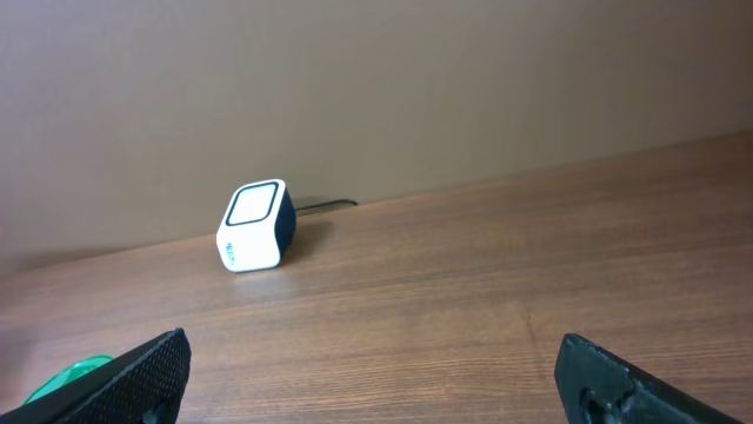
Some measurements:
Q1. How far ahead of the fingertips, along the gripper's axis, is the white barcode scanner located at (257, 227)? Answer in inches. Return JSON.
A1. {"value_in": 15.0}

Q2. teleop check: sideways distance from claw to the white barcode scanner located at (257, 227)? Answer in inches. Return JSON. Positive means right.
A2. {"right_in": -6.2}

